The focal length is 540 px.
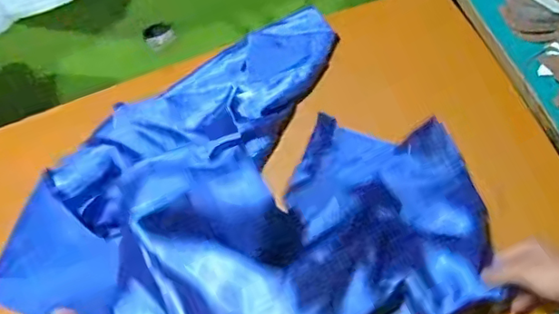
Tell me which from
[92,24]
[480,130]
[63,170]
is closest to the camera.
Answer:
[63,170]

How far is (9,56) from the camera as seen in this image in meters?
1.094

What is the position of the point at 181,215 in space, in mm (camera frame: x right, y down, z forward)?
(-76, 49, 469)

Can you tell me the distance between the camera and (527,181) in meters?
0.722

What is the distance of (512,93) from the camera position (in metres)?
0.707

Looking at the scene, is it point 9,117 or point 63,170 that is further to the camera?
point 9,117

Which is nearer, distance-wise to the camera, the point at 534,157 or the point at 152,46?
the point at 534,157

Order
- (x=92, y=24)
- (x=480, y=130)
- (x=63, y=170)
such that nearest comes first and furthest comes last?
(x=63, y=170)
(x=480, y=130)
(x=92, y=24)

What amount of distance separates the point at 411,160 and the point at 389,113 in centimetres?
23.0

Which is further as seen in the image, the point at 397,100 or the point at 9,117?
the point at 9,117

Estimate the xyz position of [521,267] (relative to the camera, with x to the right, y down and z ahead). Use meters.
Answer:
(0.227, 0.104, 0.472)

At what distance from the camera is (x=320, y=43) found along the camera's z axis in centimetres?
72.1

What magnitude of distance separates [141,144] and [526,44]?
0.586 m

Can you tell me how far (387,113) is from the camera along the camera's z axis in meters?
0.822

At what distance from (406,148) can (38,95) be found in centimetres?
79.8

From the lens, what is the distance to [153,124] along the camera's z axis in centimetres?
70.4

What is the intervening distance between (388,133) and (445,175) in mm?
245

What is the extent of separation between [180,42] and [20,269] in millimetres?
638

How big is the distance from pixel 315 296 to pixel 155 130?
1.054ft

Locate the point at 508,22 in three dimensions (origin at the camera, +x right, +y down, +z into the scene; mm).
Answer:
(371, -219, 822)

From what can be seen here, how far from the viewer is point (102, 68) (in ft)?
3.723

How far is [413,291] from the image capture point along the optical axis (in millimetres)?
509

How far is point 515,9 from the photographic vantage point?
81.9cm
